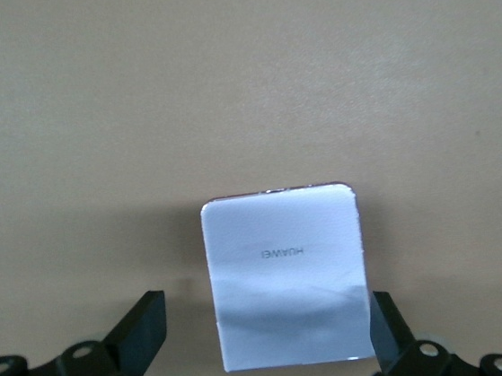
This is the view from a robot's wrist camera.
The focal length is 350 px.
[request] Give me the in-plane correction for aiming the gripper at the lilac phone at [286, 276]. I need it in centimetres. A rough figure will do.
[reply] 1 right, 1 up
